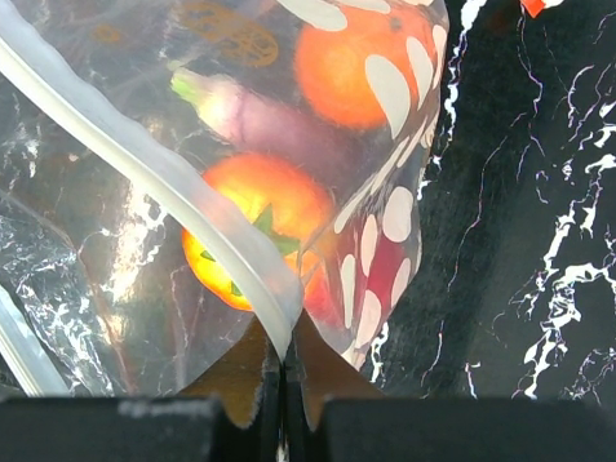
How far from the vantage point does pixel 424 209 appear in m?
0.357

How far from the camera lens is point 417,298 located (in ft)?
1.212

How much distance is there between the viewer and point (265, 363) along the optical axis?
0.308 ft

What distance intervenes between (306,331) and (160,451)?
0.084m

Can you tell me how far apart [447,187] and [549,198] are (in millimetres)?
70

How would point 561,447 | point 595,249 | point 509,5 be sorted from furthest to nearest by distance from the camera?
point 595,249 → point 509,5 → point 561,447

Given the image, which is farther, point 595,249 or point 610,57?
point 595,249

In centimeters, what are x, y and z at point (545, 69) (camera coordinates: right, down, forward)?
(15.5, -10.6, 33.7)

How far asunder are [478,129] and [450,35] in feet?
0.210

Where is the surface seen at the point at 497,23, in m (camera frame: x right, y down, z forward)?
(0.122, -0.134, 0.332)

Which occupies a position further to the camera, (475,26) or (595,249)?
(595,249)

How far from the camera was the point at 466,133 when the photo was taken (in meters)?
0.346

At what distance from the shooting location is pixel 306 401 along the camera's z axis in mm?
75

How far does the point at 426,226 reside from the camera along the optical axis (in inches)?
14.15

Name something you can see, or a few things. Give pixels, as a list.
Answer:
- dotted clear zip-top bag [38,225]
- zipper [128,158]
- green stalk [282,243]
- orange fruit [354,63]

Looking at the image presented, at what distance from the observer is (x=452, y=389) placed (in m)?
0.383

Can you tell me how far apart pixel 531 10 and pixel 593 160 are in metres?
0.113

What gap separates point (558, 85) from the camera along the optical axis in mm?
339
